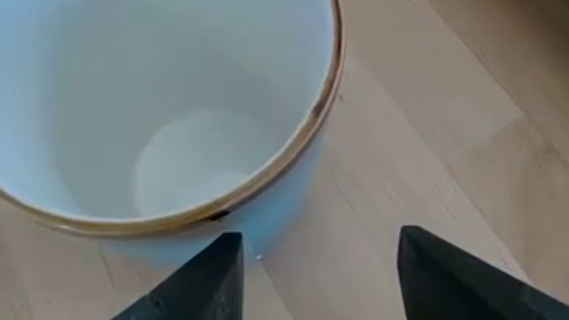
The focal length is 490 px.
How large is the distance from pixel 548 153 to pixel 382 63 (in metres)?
0.085

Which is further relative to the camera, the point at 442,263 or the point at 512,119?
the point at 512,119

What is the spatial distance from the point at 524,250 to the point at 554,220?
20 millimetres

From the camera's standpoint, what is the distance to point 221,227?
0.364ft

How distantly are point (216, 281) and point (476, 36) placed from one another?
8.27 inches

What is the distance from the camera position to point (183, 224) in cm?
10.1

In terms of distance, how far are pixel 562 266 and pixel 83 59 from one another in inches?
7.84

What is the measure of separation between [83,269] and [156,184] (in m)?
0.049

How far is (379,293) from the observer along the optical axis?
0.200m

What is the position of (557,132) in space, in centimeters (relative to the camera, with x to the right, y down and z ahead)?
(12.3, -1.2, 22.5)

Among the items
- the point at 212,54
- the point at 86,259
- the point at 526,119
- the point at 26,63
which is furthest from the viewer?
the point at 526,119

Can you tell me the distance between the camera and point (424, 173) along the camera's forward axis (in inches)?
8.60

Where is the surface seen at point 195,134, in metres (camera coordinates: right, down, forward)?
(-0.039, -0.011, 0.214)

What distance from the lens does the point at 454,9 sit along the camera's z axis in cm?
24.9

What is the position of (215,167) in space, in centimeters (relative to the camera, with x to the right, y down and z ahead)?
(-3.0, 0.3, 20.9)

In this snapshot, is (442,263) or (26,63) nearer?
(442,263)

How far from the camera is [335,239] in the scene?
20.9cm

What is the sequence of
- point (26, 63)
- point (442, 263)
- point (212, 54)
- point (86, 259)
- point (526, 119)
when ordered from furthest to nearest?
point (526, 119), point (86, 259), point (212, 54), point (26, 63), point (442, 263)

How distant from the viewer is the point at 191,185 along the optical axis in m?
0.207

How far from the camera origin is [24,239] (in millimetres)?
211

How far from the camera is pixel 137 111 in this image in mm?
189

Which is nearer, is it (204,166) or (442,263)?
(442,263)
